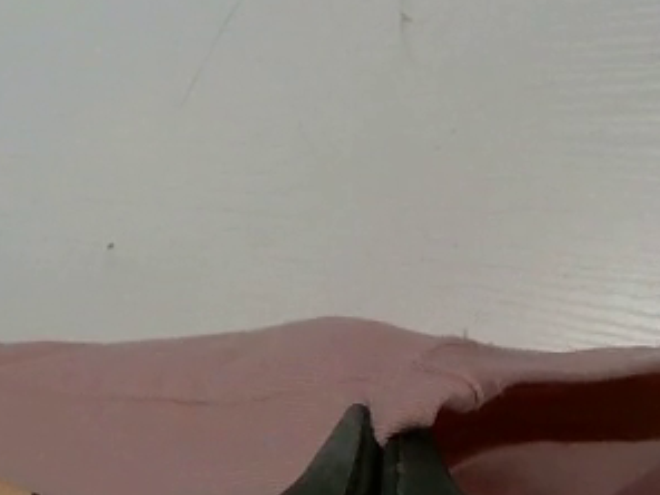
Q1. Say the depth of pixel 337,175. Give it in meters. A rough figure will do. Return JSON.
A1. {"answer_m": 0.35}

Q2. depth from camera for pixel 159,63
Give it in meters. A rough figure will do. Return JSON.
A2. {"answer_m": 0.43}

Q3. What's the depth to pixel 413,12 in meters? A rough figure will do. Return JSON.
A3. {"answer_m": 0.35}

